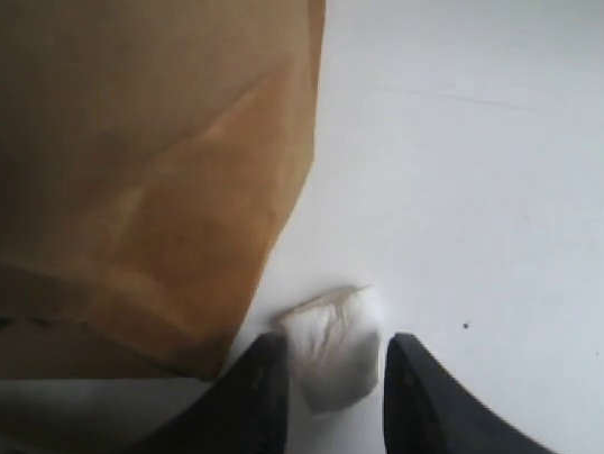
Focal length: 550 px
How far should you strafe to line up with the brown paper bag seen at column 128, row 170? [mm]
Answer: 28 mm left
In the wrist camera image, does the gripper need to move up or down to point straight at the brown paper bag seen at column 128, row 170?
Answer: up
